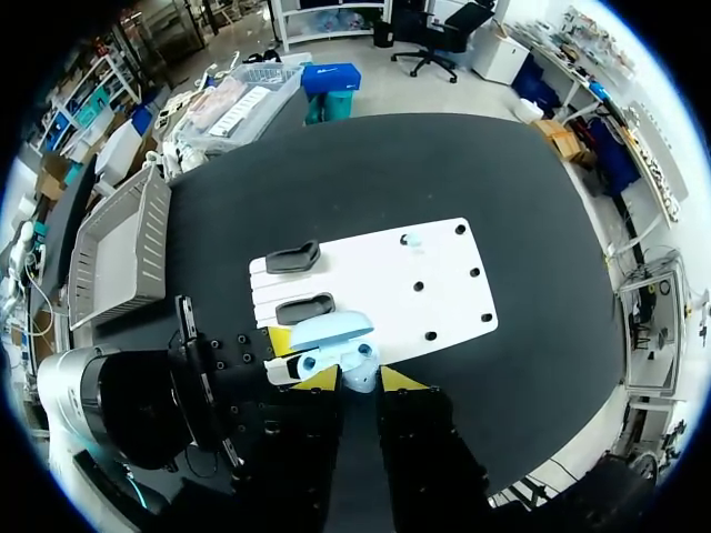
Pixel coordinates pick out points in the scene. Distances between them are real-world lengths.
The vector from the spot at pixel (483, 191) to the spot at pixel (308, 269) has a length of 294 millimeters.
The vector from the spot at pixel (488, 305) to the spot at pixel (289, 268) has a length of 250 millimeters.
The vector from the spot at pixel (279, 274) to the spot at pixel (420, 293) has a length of 173 millimeters.
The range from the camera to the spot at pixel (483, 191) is 321 millimeters.
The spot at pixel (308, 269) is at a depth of 267 millimeters.
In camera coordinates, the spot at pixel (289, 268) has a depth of 254 millimeters.
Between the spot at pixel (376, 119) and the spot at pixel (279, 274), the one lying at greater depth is the spot at pixel (376, 119).
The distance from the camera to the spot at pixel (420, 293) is 274 millimeters.
